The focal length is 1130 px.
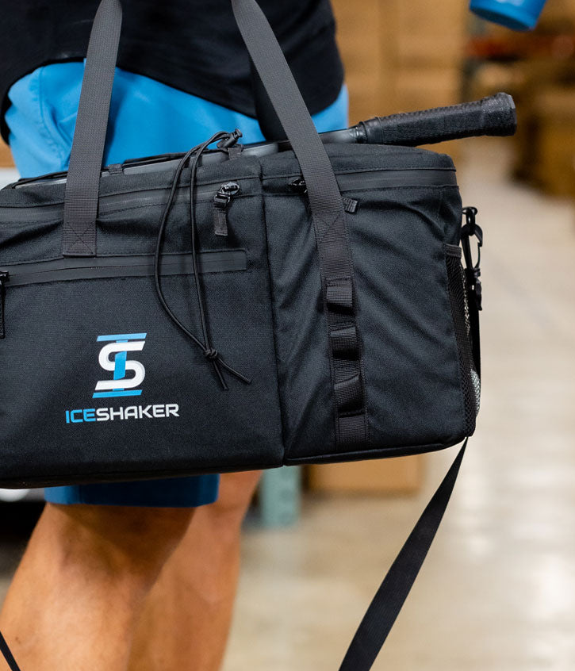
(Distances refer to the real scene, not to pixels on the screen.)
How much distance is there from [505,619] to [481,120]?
1.30 m

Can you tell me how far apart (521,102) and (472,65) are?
3.79 meters

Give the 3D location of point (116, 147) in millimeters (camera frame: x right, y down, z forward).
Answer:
(-129, -143, 852)

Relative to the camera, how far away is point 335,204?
0.74 meters

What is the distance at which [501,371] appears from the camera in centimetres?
373

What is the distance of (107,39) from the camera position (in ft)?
2.48

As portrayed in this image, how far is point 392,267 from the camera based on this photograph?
756 millimetres

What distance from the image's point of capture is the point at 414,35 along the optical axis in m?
2.55

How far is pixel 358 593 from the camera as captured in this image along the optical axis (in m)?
1.99

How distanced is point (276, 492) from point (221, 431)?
158 cm

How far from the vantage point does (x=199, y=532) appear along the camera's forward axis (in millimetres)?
1131

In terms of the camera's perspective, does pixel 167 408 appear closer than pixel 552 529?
Yes

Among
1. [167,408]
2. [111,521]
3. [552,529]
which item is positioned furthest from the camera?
[552,529]

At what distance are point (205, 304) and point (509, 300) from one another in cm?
435

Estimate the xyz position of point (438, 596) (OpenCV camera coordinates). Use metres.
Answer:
(0.26, 0.45, 1.99)

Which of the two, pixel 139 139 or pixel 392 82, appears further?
pixel 392 82

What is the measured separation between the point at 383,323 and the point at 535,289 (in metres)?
4.58

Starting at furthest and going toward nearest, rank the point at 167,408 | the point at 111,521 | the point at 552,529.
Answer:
the point at 552,529 → the point at 111,521 → the point at 167,408

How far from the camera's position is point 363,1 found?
2.45 metres

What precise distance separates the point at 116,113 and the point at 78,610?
382mm

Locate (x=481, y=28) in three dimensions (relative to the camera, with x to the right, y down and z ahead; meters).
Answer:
(2.27, -3.58, 13.27)

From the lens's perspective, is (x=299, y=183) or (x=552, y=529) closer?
(x=299, y=183)

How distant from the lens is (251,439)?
736 mm
